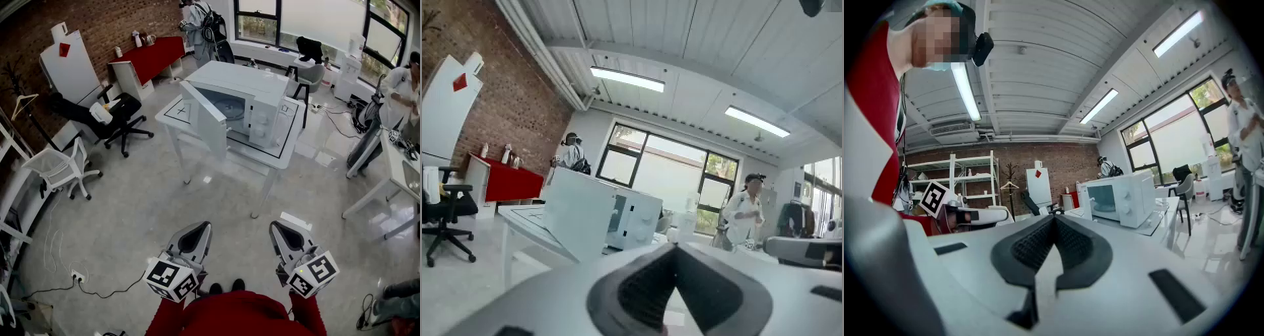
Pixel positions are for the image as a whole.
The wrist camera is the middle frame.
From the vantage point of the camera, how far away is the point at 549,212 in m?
0.59

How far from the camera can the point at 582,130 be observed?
3.84 m

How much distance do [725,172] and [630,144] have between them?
2.63m

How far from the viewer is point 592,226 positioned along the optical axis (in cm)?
42.9

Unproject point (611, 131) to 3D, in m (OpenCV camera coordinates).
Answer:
(-0.537, -0.912, 3.889)

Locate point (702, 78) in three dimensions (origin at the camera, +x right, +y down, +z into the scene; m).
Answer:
(0.884, -1.223, 1.730)

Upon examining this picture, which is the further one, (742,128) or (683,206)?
(683,206)

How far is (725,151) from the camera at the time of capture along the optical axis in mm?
3447

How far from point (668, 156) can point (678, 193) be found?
967 millimetres

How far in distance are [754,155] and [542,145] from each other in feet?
16.82

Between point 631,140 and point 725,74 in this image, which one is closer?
point 725,74

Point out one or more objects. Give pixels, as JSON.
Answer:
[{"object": "microwave", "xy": [617, 215]}]

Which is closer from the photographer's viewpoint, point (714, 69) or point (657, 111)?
point (714, 69)

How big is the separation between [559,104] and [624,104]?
1.50 m

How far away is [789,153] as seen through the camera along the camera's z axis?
259.2cm

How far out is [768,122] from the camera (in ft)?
5.43

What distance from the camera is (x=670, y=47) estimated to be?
66.17 inches

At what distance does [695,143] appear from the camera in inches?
142.47
